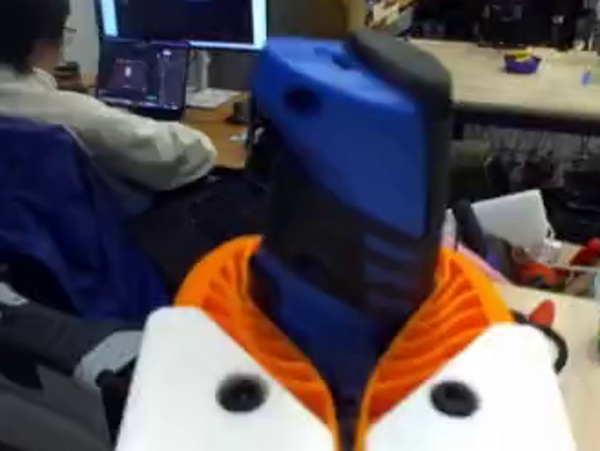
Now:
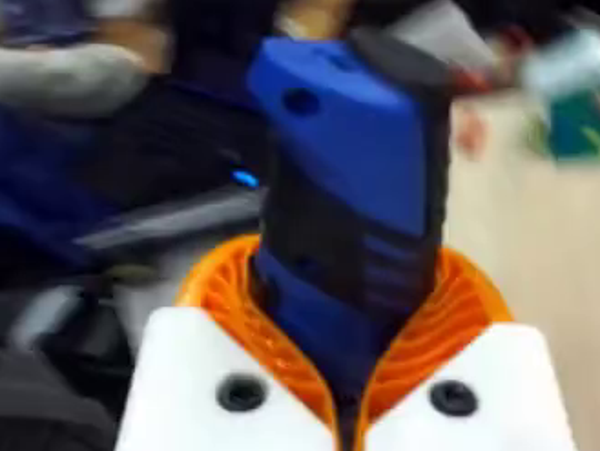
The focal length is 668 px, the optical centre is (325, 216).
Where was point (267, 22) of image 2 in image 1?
hidden
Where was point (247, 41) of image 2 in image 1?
hidden
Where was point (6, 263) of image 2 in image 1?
hidden
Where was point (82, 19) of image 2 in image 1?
[182, 100]
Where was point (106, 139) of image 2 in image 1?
[171, 210]
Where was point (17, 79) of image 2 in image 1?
[102, 131]
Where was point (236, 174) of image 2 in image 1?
hidden
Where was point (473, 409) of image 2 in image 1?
on the gripper
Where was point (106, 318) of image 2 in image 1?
hidden
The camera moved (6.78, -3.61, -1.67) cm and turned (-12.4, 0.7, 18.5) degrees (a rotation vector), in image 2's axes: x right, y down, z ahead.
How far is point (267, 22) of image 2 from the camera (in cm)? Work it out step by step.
Match in image 1: hidden, so can't triangulate
Depth by eye ≈ 99.1 cm
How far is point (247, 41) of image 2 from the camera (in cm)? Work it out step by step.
Match in image 1: hidden, so can't triangulate
Depth by eye ≈ 103.3 cm
